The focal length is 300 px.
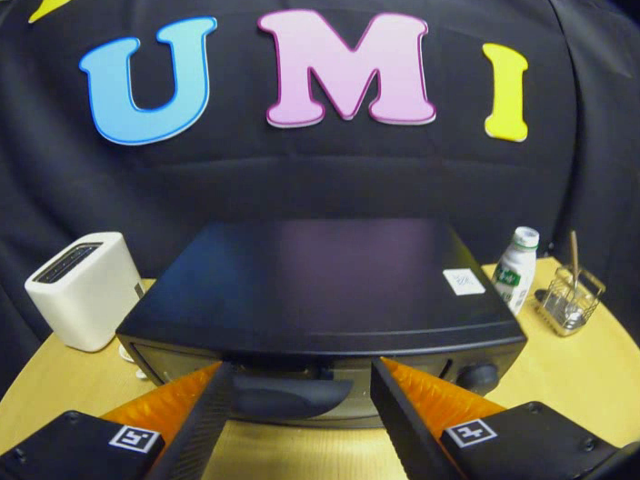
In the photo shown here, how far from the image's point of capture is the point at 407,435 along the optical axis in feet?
0.27

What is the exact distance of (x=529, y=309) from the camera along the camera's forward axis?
41.5 cm

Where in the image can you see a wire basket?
(570, 299)

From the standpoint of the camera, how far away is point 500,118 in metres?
0.64

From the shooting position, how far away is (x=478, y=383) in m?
0.16

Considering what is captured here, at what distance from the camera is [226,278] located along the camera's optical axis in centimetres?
24.1

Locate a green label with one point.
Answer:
(507, 274)

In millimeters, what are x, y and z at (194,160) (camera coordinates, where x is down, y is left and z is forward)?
(-207, 281, 606)

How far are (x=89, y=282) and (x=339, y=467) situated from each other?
44.3 centimetres

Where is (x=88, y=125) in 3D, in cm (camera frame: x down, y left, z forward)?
(-32.1, 54.8, 50.0)

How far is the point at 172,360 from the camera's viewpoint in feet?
0.59

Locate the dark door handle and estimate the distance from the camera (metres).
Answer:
[289, 398], 0.150 metres

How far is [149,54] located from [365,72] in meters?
0.50

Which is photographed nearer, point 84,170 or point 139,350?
point 139,350

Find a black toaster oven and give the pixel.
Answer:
(319, 288)

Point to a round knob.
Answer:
[477,376]

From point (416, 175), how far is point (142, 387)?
2.433 feet

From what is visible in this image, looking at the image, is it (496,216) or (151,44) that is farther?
(496,216)

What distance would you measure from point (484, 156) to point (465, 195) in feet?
0.44

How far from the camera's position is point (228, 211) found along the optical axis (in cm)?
67.2

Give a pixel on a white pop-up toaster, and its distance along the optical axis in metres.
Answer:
(86, 288), 0.344 metres

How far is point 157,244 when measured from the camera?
67.7 cm

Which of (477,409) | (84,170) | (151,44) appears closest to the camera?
(477,409)
